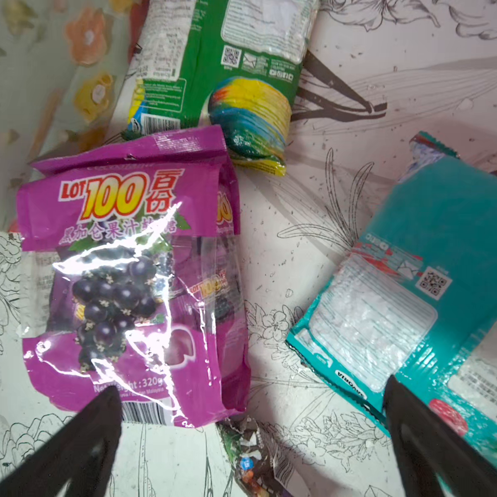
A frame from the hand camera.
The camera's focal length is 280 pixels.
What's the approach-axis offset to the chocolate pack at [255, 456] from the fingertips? About 4.6 centimetres
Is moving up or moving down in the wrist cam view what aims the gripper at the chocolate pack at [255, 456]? Down
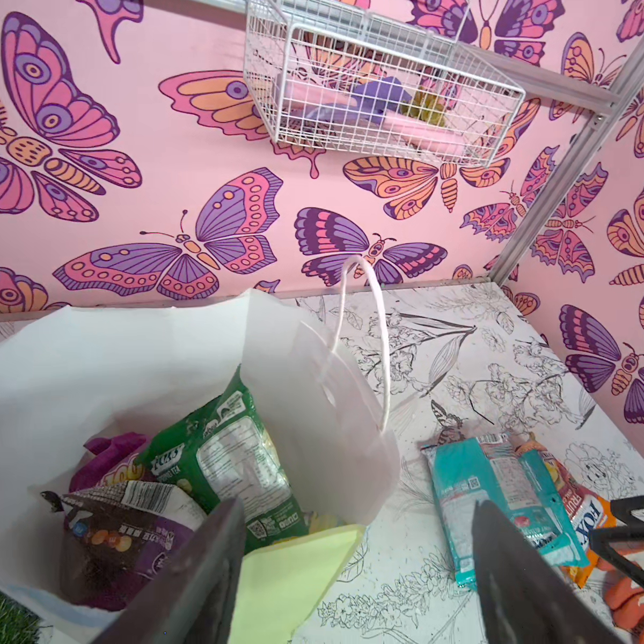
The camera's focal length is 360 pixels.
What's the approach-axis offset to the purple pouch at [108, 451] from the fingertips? About 15.5 centimetres
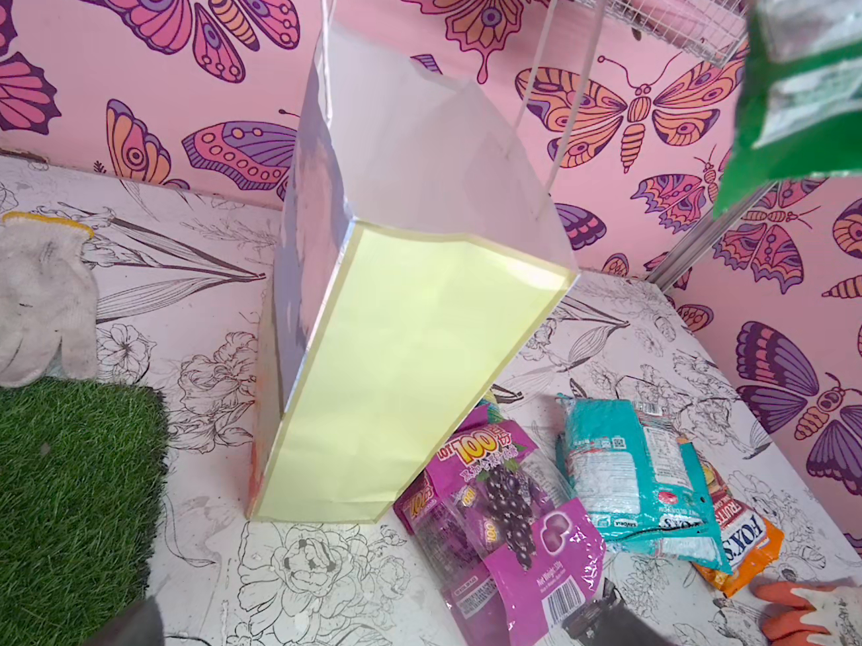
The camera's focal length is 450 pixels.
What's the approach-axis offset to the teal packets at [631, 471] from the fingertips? About 29.8 centimetres
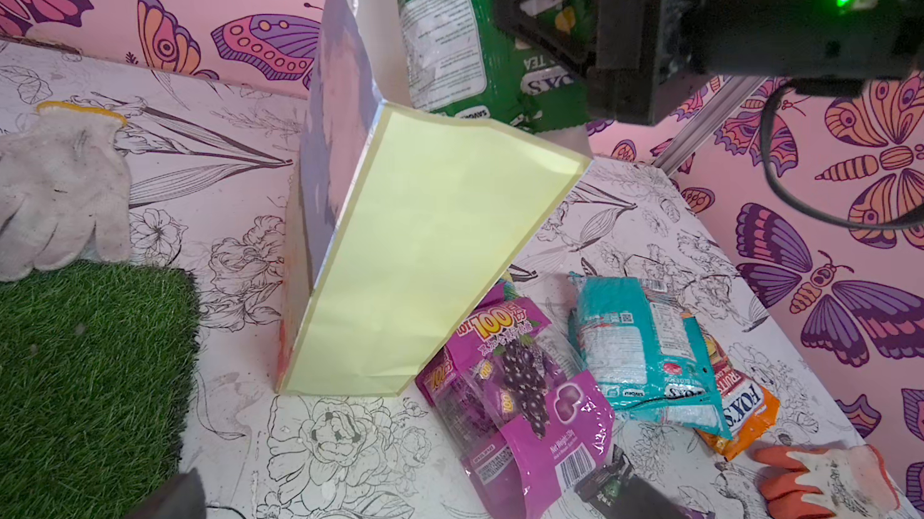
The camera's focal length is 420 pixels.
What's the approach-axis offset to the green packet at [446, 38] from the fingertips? About 19.8 centimetres
